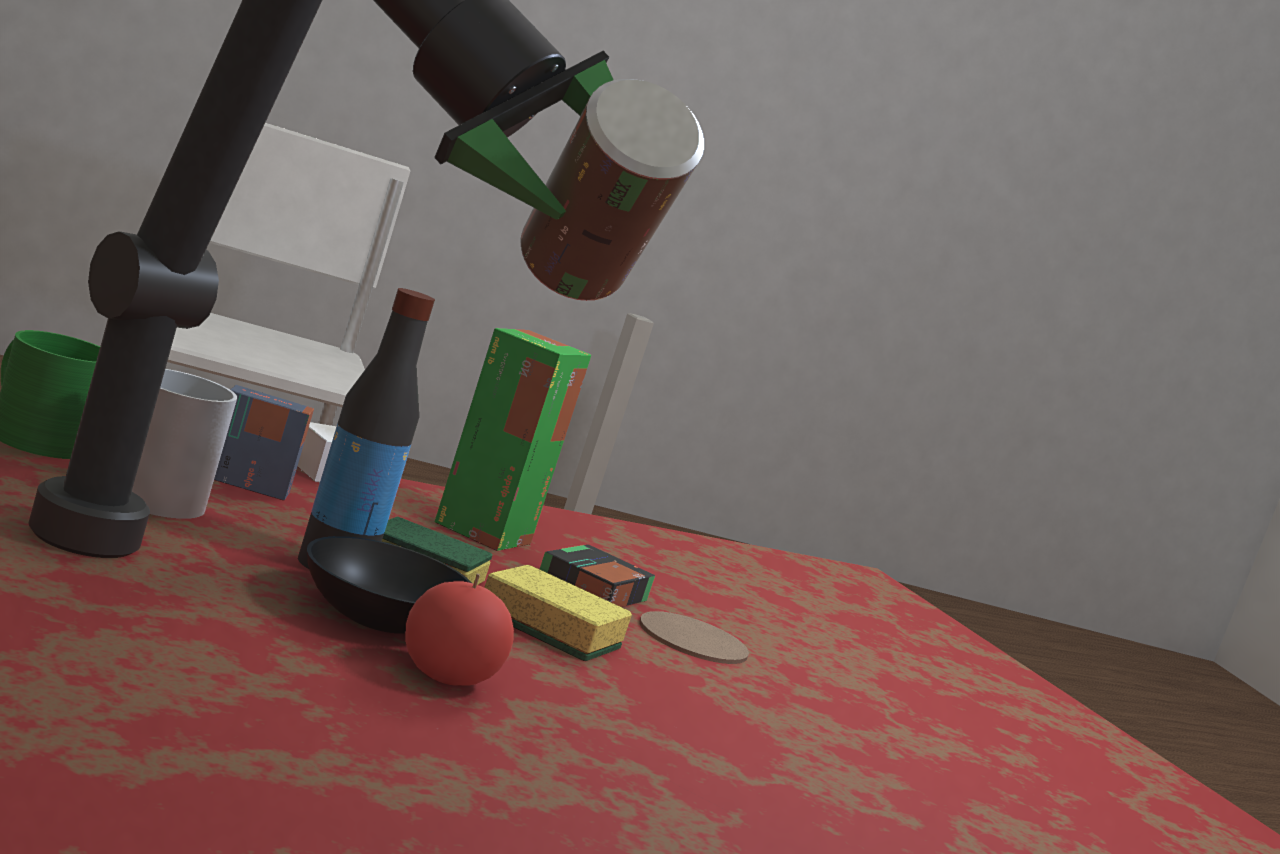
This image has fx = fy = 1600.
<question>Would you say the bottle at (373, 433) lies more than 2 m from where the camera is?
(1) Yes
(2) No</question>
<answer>2</answer>
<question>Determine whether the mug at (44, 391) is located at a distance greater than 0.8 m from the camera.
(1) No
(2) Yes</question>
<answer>2</answer>
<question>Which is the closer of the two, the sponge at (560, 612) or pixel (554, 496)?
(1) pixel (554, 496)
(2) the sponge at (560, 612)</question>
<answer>2</answer>
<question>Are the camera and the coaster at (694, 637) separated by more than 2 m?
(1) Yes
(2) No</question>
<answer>2</answer>
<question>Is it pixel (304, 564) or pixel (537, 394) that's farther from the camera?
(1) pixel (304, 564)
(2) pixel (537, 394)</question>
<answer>2</answer>
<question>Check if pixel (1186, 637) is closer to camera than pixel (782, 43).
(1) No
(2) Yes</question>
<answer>1</answer>
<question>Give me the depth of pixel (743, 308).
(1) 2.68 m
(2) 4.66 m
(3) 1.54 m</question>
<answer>2</answer>
